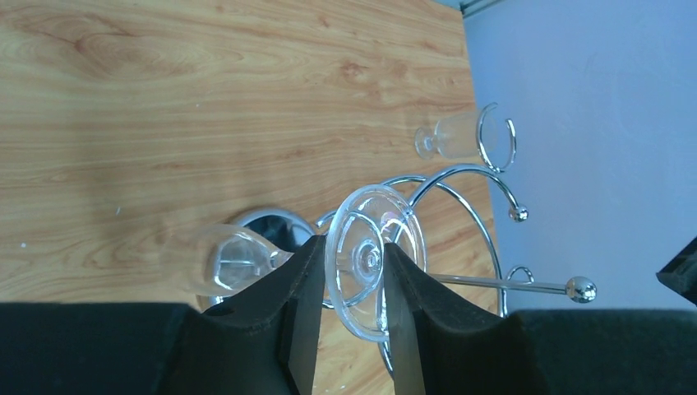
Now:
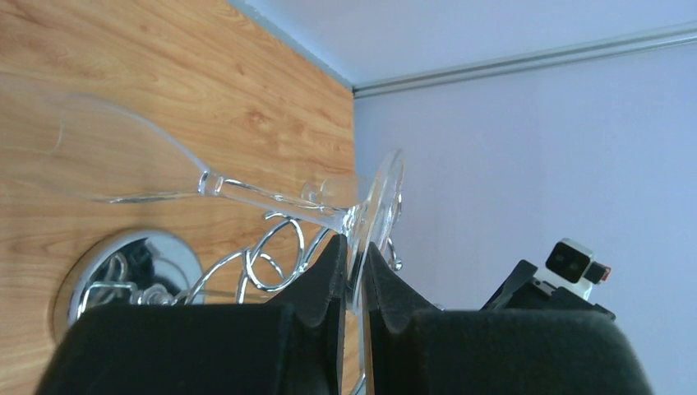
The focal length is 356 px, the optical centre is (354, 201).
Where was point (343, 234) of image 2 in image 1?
moved
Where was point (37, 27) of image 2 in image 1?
[130, 39]
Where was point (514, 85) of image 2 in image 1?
out of view
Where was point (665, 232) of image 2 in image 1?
out of view
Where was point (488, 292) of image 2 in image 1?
[675, 225]
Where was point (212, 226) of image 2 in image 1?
[324, 193]
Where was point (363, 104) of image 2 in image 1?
[475, 21]
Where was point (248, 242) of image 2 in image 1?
hidden
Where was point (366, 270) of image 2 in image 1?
on the gripper
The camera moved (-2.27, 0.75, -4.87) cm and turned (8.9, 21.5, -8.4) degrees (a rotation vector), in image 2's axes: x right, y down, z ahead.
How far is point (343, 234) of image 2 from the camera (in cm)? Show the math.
Same point in image 1: it moved, so can't triangulate
Estimated depth: about 14.4 cm
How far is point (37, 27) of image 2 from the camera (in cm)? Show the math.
Same point in image 1: (130, 39)
Lens distortion: small
Without the rotation = (130, 39) rotated by (-8.9, -21.5, 8.4) degrees = (-59, 5)
Shift in x = -59 - 37 = -96 px
Pixels from centre = -59 - 354 = -413 px
Depth = (focal length * move right - pixels from centre * move ahead) / shift = (356 * (-2.27) - (-413) * (-4.87)) / (-96) = (-808.12 - 2011.31) / (-96) = -2819.43 / (-96) = 29.4 cm
